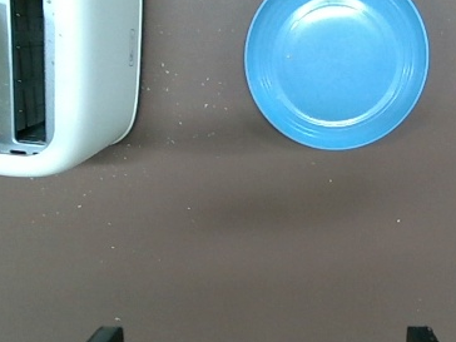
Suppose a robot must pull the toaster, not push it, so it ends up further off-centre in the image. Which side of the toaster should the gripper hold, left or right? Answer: Left
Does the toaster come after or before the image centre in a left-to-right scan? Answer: Before
